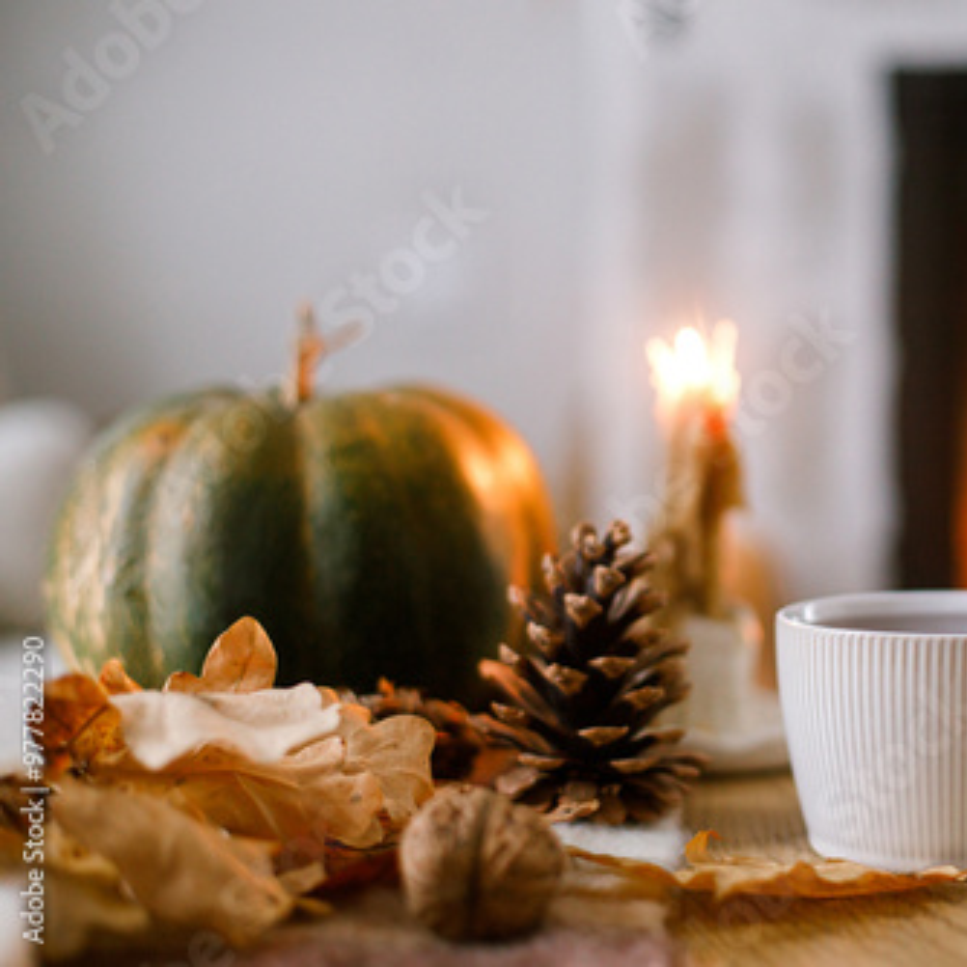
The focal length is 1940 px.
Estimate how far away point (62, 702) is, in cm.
48.4
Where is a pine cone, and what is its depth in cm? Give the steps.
Location: (592, 690)
Endpoints: (589, 525), (594, 820)
Span in pixels = √((594 − 589)² + (820 − 525)²) = 295 px
Real span ≈ 8.8 cm
Depth = focal length × real span ÷ span in pixels = 1940 × 8.8 ÷ 295 = 57.9 cm
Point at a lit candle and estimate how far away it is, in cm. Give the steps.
Location: (696, 464)
Endpoints: (693, 612), (699, 331)
Span in pixels = √((699 − 693)² + (612 − 331)²) = 281 px
Real span ≈ 10.6 cm
Depth = focal length × real span ÷ span in pixels = 1940 × 10.6 ÷ 281 = 73.2 cm
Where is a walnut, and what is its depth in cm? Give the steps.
Location: (479, 867)
Endpoints: (403, 846), (557, 887)
Span in pixels = √((557 − 403)² + (887 − 846)²) = 159 px
Real span ≈ 3.8 cm
Depth = focal length × real span ÷ span in pixels = 1940 × 3.8 ÷ 159 = 46.4 cm
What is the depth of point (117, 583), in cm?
63.6
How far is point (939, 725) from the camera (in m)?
0.527
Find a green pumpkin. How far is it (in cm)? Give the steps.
Location: (302, 537)
Endpoints: (53, 548), (551, 525)
Span in pixels = √((551 − 53)² + (548 − 525)²) = 499 px
Real span ≈ 16.6 cm
Depth = focal length × real span ÷ span in pixels = 1940 × 16.6 ÷ 499 = 64.5 cm
